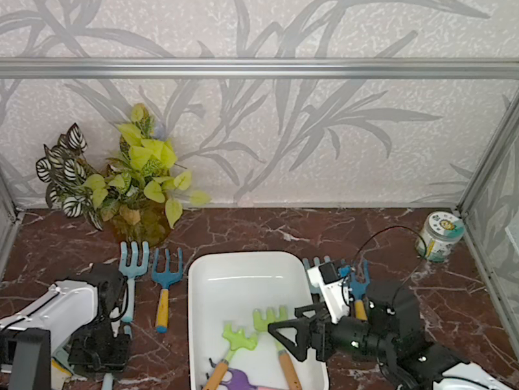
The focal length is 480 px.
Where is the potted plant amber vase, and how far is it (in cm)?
(137, 198), 100.8 cm
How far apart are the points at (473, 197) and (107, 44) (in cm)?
95.2
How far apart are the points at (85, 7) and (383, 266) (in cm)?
83.3
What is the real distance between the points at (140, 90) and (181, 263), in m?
0.392
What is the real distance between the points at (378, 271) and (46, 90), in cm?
83.7
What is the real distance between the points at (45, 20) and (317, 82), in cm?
55.8
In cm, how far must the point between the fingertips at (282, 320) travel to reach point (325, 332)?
11.0
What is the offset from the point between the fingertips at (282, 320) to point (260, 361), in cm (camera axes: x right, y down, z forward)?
-2.5, 10.5, 15.2
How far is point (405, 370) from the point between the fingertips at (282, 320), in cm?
23.0
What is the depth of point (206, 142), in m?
1.126
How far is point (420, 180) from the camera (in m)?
1.221
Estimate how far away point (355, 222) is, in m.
1.205
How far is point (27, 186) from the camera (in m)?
1.219
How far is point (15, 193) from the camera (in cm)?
122.4
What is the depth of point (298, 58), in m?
0.966
